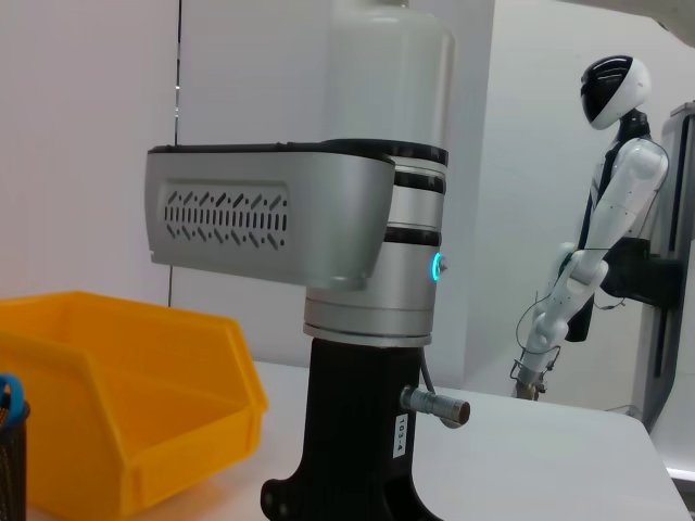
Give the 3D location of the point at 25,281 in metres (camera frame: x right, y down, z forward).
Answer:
(-0.301, 0.017, 0.639)

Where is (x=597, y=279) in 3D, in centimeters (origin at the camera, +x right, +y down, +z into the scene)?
(68.4, 4.2, 177.5)

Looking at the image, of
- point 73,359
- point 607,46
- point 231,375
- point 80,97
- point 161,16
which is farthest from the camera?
point 607,46

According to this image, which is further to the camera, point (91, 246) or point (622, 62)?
point (622, 62)

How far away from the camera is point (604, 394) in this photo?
2301mm

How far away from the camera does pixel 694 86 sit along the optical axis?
6.943 ft

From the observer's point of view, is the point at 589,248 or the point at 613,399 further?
the point at 613,399

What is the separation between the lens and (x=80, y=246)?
713mm

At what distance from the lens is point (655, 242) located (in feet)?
6.421

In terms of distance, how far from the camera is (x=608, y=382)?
2292mm

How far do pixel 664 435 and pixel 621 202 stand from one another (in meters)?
0.714

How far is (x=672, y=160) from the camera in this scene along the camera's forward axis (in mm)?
1937

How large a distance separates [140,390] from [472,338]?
1950mm

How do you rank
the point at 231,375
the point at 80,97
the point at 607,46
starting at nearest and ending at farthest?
the point at 231,375 → the point at 80,97 → the point at 607,46

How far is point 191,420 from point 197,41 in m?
0.547

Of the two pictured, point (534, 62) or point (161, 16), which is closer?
point (161, 16)

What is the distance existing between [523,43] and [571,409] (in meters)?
1.778

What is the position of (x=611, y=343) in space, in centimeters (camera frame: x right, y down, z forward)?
(92.2, 27.2, 227.0)

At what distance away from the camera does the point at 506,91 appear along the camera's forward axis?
2246 mm

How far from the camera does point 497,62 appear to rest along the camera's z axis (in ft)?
7.372

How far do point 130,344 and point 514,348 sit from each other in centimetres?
197.2

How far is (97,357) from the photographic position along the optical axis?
0.565m

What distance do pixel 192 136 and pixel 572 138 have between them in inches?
65.54
